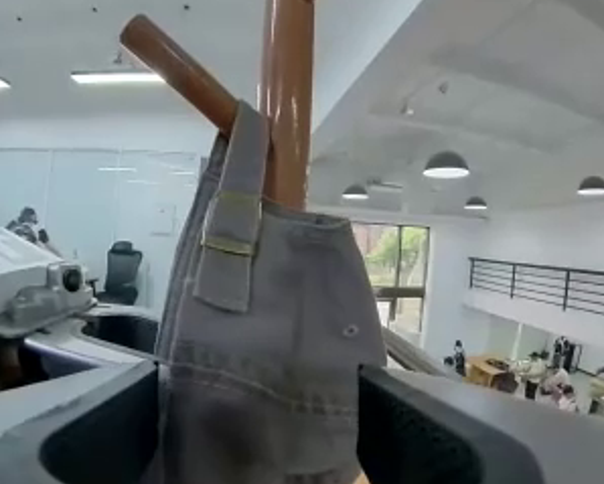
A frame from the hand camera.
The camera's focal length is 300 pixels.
- The spot at pixel [444, 276] or the spot at pixel [134, 217]: which one is nearer the camera? Reply in plain English.
- In the comparison between the spot at pixel [444, 276] and the spot at pixel [134, 217], the closer to the camera is the spot at pixel [134, 217].
- How far is the spot at pixel [455, 318] from me, looking through this camera? Reply in plain English.
- Measured from the camera, the spot at pixel [455, 318] is 7.7 m away.
- The spot at pixel [503, 266] — depth? Reply in plain English.
- The spot at pixel [503, 266] sits 7.1 m from the camera.
- Checking: how far is the spot at pixel [61, 104] from my camera right now? Reply in plain English.
- The spot at pixel [61, 104] has a depth from the camera of 3.2 m.
- What's the range from the camera to the spot at pixel [151, 215]? Reply in plain English.
- In camera coordinates, the spot at pixel [151, 215] has a depth of 3.6 m.
